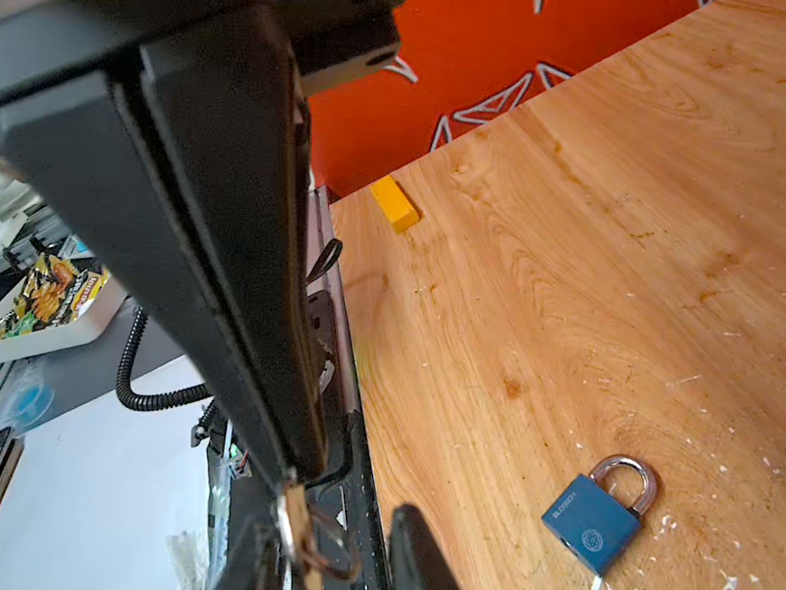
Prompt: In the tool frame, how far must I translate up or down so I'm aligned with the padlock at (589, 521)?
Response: down by 181 mm

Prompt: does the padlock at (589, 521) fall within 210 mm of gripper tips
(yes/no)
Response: no

